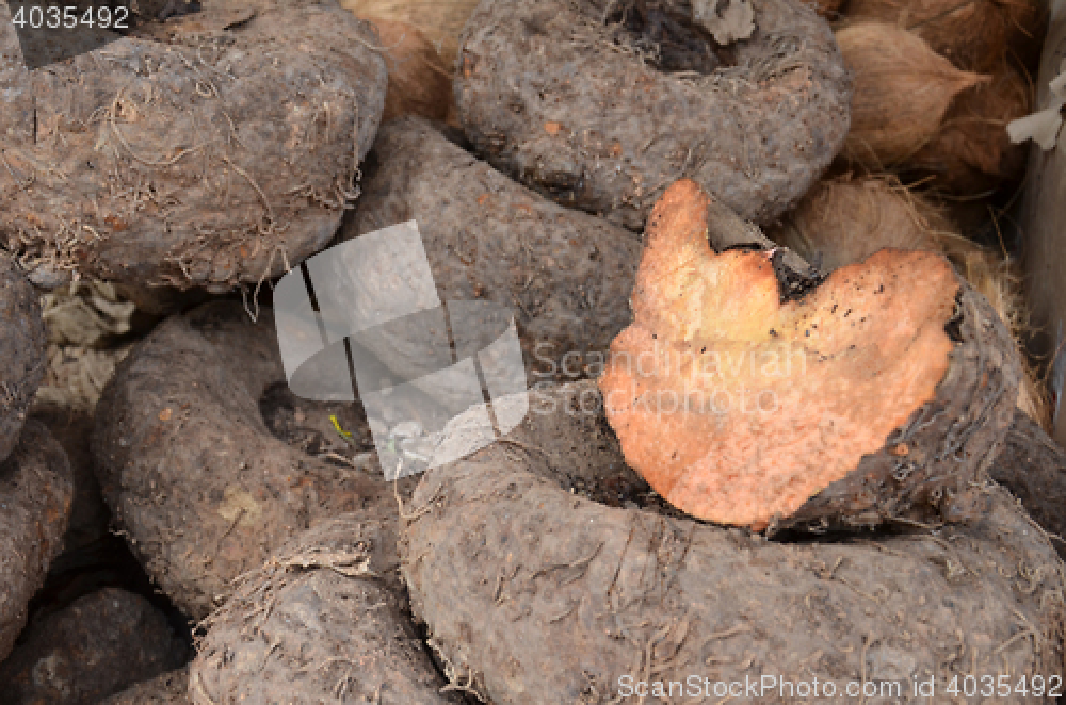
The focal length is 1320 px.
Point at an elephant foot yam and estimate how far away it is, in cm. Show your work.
Pixel: (804, 378)
Edges: (617, 339), (1009, 424)
Apparent size = √((1009 - 617)² + (424 - 339)²) = 401 px
Real size ≈ 22.0 cm
Distance from the camera = focal length · real size / apparent size = 1320 · 22.0 / 401 = 72.4 cm
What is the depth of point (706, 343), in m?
0.76
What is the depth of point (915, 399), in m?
0.69
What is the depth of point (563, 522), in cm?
71.7
